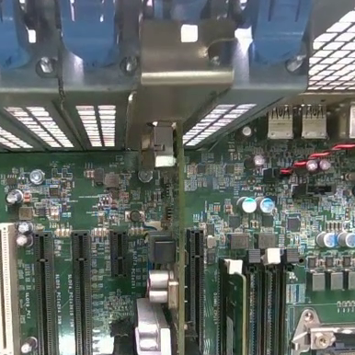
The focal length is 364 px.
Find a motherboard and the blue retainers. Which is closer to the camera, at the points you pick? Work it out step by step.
Motherboard: at (114, 202), depth ≈ 19.9 cm
Blue retainers: at (86, 27), depth ≈ 7.5 cm
Depths: 7.5 < 19.9
Closer: blue retainers
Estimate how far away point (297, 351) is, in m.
0.206
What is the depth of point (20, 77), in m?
0.087
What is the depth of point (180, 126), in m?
0.127
